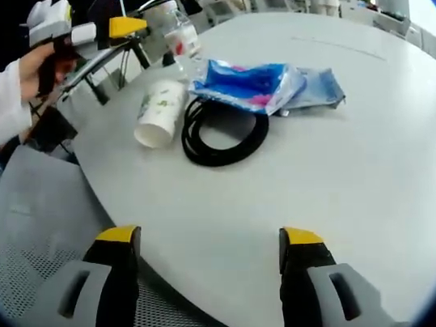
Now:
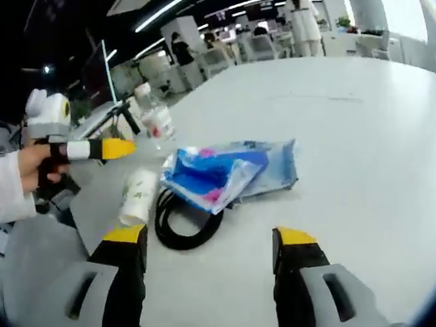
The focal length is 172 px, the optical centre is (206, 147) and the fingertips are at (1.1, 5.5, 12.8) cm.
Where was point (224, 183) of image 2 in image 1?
[274, 86]
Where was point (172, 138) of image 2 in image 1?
[197, 57]
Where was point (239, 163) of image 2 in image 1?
[289, 68]
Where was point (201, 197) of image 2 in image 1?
[244, 100]
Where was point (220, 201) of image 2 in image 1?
[272, 103]
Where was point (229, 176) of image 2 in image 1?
[281, 78]
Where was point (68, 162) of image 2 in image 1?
[73, 51]
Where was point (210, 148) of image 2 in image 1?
[243, 66]
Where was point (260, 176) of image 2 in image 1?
[302, 93]
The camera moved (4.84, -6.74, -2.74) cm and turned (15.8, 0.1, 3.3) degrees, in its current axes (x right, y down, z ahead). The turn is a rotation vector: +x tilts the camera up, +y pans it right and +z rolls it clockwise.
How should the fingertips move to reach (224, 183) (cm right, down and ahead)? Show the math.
In image 1: (274, 86)
Lens distortion: too large to triangulate
Estimated depth: about 21.8 cm
Right of the camera = (x - centre x) * depth / focal length = (224 - 206) * 21.8 / 172 = 2.3 cm
Down from the camera = (y - centre y) * depth / focal length = (183 - 147) * 21.8 / 172 = 4.6 cm
Offset = (right, down, depth) - fingertips = (2.3, 4.6, 21.8) - (1.1, 5.5, 12.8) = (1.2, -0.9, 9.0) cm
Between the fingers? no
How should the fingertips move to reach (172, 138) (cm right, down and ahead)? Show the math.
In image 1: (197, 57)
Lens distortion: too large to triangulate
Estimated depth: about 37.2 cm
Right of the camera: about -7.4 cm
Down from the camera: about -2.2 cm
Offset = (right, down, depth) - fingertips = (-7.4, -2.2, 37.2) - (1.1, 5.5, 12.8) = (-8.5, -7.7, 24.4) cm
Between the fingers? no
